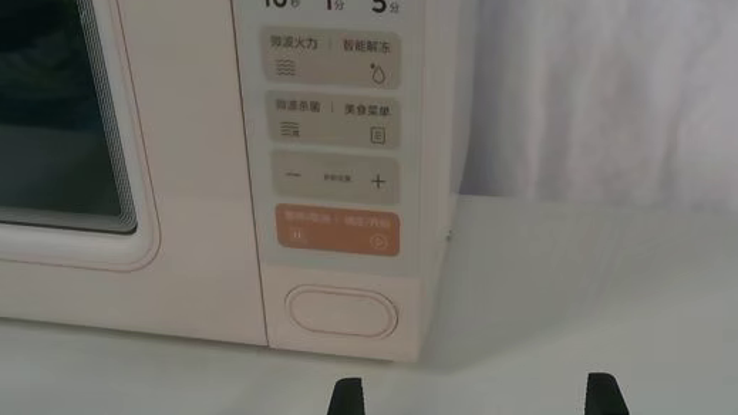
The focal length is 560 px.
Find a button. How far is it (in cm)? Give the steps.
Position in the image: (340, 314)
Opposite edges: (287, 307), (397, 317)
Span in the image = sqrt((397 - 287)^2 + (317 - 307)^2) = 110 px
Real span ≈ 5.6 cm
Depth = focal length * real span / span in the image = 560 * 5.6 / 110 = 28.5 cm
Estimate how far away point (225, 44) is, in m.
0.229
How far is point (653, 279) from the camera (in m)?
0.402
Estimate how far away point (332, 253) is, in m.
0.265
